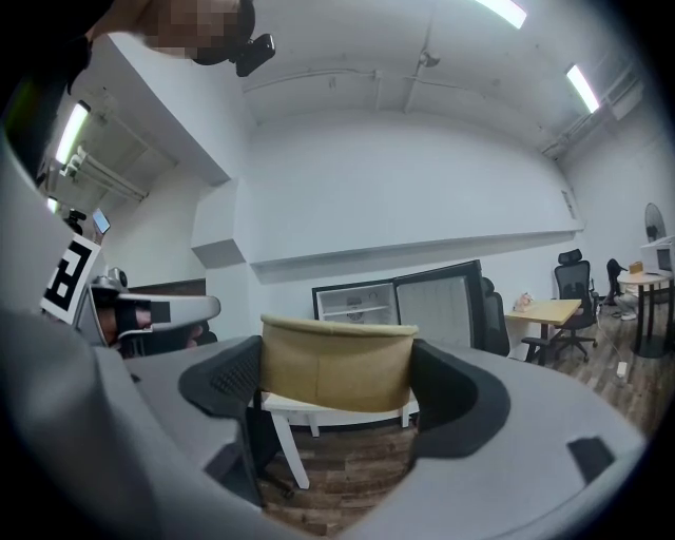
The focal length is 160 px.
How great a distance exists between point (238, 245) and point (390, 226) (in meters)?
1.049

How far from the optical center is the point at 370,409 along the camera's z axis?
2.44 inches

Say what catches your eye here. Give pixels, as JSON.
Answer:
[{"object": "container", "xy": [334, 365]}]

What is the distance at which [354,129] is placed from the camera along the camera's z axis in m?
1.246

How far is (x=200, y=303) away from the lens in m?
0.129

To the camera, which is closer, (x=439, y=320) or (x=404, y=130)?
(x=439, y=320)

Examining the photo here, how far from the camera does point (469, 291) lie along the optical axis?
35.4 cm

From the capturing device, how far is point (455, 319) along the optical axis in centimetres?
40.2

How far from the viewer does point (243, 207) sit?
1.035m

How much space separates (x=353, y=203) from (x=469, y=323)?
1.011m

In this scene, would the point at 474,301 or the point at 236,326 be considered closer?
the point at 474,301

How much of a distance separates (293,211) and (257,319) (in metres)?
0.829

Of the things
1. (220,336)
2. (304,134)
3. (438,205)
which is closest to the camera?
(220,336)

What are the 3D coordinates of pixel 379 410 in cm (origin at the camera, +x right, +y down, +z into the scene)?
(2.0, 7.2, 6.1)

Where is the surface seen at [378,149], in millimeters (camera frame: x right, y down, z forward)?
(354, -1032, 1194)

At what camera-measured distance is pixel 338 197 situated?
1.122 m

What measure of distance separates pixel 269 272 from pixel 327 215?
0.629 meters

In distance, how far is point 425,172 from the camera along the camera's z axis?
1.144 m
